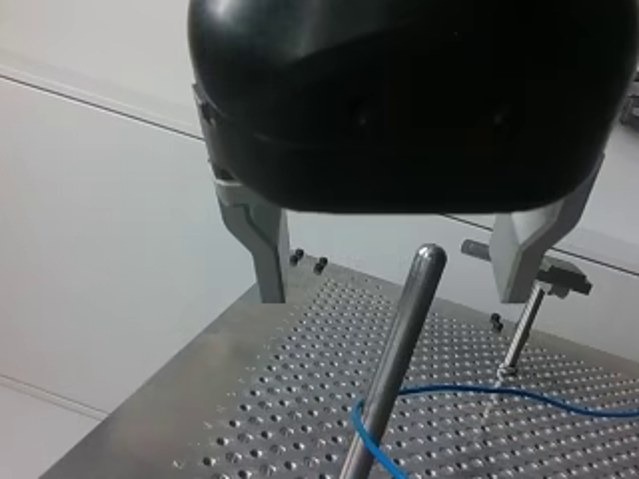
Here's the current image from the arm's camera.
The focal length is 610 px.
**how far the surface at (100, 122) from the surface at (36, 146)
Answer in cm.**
~15.6 cm.

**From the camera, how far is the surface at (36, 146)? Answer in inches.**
~49.9 in.

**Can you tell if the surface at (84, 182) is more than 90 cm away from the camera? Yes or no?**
Yes.

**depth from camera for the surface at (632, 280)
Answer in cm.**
~108.8 cm.

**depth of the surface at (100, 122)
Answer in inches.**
~48.1 in.

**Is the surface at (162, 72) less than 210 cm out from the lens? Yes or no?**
Yes.

